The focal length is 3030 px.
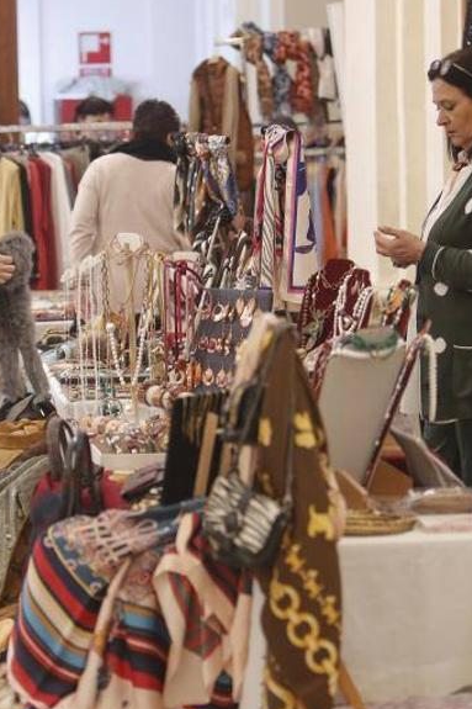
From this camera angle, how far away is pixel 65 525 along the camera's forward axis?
5802 millimetres

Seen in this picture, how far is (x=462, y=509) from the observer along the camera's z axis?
5869 millimetres

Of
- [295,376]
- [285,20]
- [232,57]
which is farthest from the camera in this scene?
[232,57]

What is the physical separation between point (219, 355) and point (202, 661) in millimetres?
1722

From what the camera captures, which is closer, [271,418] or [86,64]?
[271,418]

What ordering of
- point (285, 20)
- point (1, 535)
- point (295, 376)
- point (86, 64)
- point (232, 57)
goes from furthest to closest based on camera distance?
point (86, 64) > point (232, 57) > point (285, 20) > point (1, 535) > point (295, 376)

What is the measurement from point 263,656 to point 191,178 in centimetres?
376

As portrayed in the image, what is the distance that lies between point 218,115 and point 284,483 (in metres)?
11.9

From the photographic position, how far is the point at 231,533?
17.0 ft

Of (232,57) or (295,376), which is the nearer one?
(295,376)

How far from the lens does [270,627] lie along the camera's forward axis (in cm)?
518

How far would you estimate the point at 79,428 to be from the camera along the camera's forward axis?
7.05 metres

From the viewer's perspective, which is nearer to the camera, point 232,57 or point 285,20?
point 285,20

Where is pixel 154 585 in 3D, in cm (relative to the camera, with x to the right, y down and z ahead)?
(-15, 43, 563)

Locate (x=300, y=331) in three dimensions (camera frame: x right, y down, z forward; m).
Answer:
(0.16, -0.06, 7.38)

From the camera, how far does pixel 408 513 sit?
19.1 ft

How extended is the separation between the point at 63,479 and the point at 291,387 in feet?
3.99

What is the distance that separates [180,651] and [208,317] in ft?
6.12

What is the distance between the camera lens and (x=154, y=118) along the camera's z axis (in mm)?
11650

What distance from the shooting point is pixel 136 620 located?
18.5 ft

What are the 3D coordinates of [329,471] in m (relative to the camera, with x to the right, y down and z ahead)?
(0.16, 0.20, 5.21)

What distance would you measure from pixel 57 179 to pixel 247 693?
12771 mm

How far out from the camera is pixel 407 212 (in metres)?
12.4
